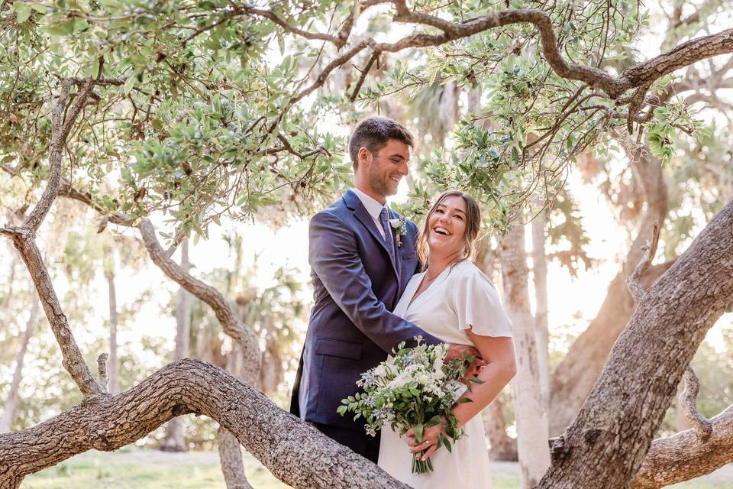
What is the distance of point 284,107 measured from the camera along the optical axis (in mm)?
2705

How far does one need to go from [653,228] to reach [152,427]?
2.75 m

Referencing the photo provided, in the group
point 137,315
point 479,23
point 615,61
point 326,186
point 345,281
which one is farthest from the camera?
point 137,315

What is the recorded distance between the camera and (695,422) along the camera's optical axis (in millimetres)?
3770

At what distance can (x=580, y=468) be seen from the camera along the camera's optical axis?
8.42ft

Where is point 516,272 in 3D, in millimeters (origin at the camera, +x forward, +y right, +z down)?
(8016, 1748, 325)

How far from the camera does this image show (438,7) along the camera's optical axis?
365 centimetres

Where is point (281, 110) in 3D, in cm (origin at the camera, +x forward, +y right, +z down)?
(274, -34, -53)

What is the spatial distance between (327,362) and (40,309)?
21415mm

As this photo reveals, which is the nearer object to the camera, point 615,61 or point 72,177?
point 72,177

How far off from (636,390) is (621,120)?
1807 mm

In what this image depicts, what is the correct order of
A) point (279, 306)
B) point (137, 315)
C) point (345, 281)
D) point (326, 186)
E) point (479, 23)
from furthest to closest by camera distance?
point (137, 315), point (279, 306), point (326, 186), point (345, 281), point (479, 23)

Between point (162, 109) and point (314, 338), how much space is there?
150cm

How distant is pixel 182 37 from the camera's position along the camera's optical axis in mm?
3104

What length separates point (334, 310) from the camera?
3.37m

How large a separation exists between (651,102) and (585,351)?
9.54m

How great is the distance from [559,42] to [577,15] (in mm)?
546

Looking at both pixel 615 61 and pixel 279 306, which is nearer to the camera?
pixel 615 61

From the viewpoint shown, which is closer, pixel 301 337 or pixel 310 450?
pixel 310 450

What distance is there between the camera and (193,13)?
2674 mm

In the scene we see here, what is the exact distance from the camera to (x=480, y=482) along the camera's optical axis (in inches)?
120

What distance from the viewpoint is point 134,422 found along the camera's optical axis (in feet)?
11.1

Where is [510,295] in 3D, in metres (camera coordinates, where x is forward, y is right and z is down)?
(8.03, 1.68, 0.59)
